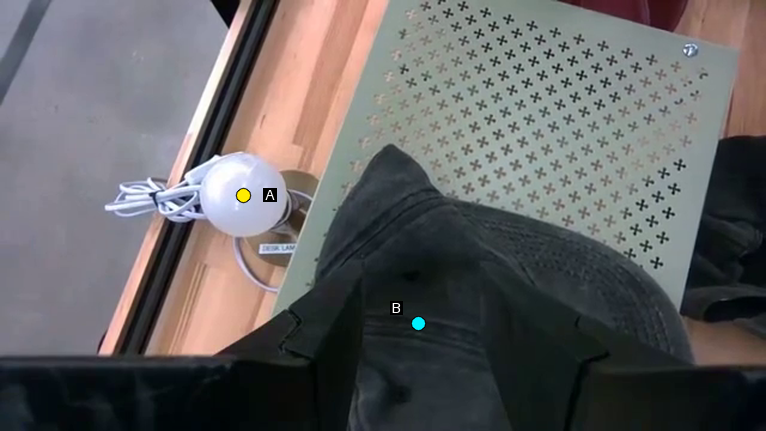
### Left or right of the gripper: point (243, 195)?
left

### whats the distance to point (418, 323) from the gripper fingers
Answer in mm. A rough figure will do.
78 millimetres

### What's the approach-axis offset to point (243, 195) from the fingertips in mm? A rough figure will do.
151 millimetres

